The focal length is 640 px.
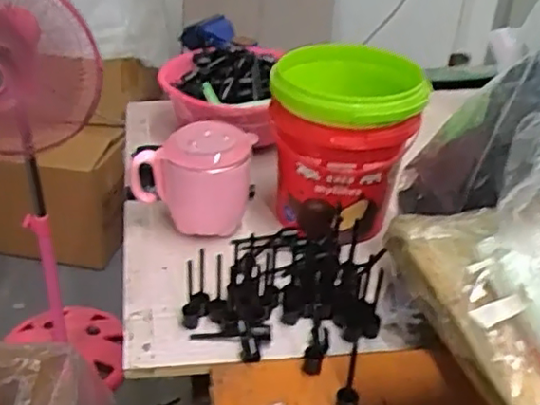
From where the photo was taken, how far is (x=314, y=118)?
0.538 metres

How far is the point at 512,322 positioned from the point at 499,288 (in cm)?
2.1

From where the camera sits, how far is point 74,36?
0.972 m

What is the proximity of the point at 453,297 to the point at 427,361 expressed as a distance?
0.533ft

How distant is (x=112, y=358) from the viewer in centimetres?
144.1

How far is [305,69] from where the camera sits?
2.031 ft

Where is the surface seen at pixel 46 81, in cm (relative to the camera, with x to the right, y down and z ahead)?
(-38.4, -20.9, 107.4)

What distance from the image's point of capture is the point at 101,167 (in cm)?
157.6

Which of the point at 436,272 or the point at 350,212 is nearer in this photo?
the point at 436,272

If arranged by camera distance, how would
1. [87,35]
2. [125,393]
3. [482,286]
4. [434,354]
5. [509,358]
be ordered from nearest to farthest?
[509,358] → [482,286] → [434,354] → [87,35] → [125,393]

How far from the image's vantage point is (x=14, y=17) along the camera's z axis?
98.9 centimetres

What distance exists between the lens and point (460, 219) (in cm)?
40.8

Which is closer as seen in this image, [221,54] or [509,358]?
[509,358]

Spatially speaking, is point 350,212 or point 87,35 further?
point 87,35

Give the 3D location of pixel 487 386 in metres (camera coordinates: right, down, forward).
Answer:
(0.099, 0.085, 0.308)

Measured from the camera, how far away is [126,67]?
5.383ft

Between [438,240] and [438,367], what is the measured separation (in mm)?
145

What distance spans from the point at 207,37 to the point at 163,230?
38.0cm

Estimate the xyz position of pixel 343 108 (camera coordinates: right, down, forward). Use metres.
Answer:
(0.058, -0.076, 0.529)

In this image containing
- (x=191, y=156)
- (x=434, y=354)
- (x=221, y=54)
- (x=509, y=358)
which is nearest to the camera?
(x=509, y=358)

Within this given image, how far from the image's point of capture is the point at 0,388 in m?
0.807

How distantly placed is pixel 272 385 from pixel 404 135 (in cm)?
24.0

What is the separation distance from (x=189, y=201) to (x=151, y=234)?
0.054 meters
